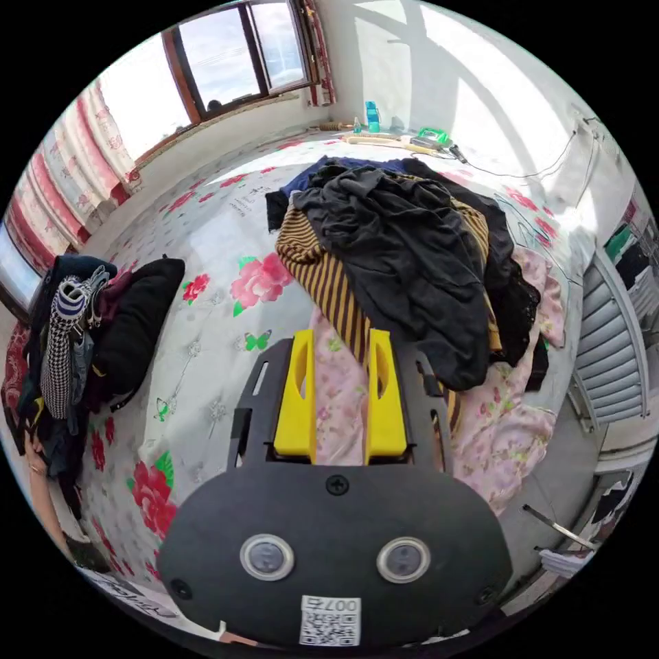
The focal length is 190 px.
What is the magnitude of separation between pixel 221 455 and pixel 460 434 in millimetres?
308

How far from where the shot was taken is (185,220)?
582mm

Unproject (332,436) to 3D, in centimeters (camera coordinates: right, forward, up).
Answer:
(0.4, 20.3, -11.8)

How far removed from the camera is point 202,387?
25.9 centimetres

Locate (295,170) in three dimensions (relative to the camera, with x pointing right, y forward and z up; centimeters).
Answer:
(-14.1, 62.3, 68.2)

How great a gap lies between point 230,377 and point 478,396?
34.3cm

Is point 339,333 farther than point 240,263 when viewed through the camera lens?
No

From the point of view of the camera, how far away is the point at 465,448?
0.167 m

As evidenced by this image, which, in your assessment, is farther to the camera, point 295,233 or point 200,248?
point 200,248

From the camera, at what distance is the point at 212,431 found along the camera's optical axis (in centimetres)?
22.7

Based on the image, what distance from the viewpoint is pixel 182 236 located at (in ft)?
1.671

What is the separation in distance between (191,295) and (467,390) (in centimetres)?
53.1

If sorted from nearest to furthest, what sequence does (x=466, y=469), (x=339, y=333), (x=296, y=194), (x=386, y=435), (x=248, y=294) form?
(x=386, y=435) < (x=466, y=469) < (x=339, y=333) < (x=248, y=294) < (x=296, y=194)

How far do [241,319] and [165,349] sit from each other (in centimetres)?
19.1

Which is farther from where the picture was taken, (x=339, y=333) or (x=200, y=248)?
(x=200, y=248)

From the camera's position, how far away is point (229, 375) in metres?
0.263

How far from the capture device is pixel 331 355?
0.869 ft

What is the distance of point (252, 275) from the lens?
1.153 ft

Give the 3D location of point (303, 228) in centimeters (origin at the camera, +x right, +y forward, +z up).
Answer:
(-5.4, 37.1, 22.6)

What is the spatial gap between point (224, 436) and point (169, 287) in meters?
0.383

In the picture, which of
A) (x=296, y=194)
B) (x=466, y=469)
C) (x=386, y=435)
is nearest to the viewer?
(x=386, y=435)

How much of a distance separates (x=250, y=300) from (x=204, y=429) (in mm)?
226

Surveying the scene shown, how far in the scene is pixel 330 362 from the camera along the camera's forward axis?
260mm
